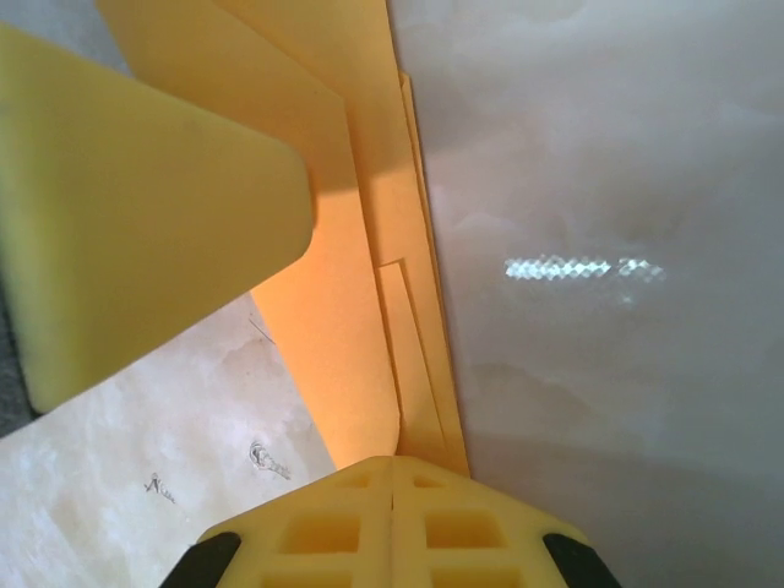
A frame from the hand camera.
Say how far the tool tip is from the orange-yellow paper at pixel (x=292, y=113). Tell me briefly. The orange-yellow paper at pixel (x=292, y=113) is 7.2 cm away.
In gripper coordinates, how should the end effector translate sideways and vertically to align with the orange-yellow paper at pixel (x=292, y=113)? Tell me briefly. Go 1.9 cm left and 6.5 cm up.
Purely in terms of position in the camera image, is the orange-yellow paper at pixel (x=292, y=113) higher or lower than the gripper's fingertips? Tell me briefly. The orange-yellow paper at pixel (x=292, y=113) is higher in the camera image.
